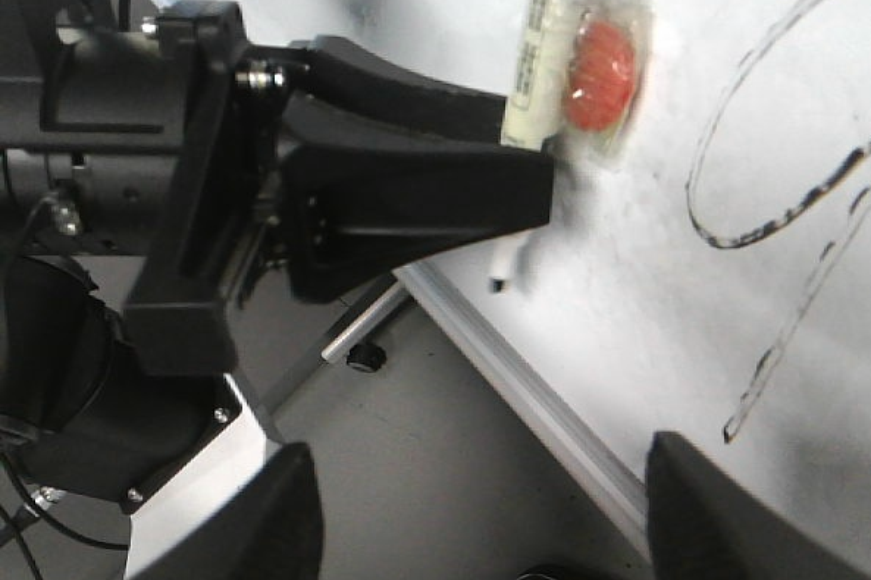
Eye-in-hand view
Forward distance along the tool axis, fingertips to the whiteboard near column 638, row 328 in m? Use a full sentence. Along where the gripper points, the separation between its tips and the whiteboard near column 638, row 328 is 0.105 m.
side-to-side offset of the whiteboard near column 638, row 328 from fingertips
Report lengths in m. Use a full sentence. The lateral offset of the whiteboard near column 638, row 328 from the gripper fingertips is 0.051 m right.
